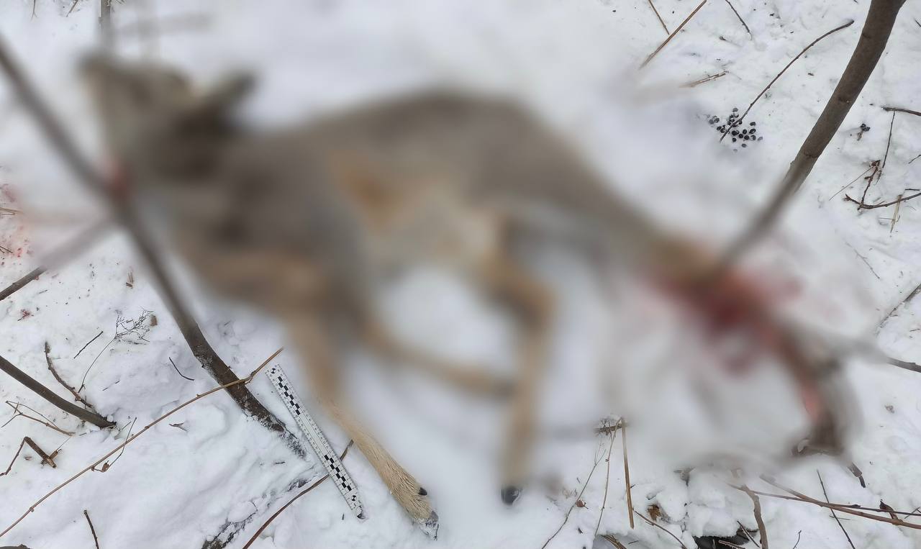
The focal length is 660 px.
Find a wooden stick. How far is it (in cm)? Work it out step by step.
Pixel: (778, 78)
Edges: (719, 138), (852, 19)
Span in pixels = √((852 − 719)² + (138 − 19)²) = 178 px
True span ≈ 27.4 cm
Distance from the camera = focal length × true span ÷ span in pixels = 660 × 27.4 ÷ 178 = 101.6 cm
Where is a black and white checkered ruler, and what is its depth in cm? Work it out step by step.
Pixel: (316, 439)
Edges: (272, 368), (364, 516)
Span in pixels = √((364 − 272)² + (516 − 368)²) = 174 px
True span ≈ 31.9 cm
Distance from the camera = focal length × true span ÷ span in pixels = 660 × 31.9 ÷ 174 = 121.0 cm
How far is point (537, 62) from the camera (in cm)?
89.7
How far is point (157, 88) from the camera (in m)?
0.861
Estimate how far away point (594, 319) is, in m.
0.888
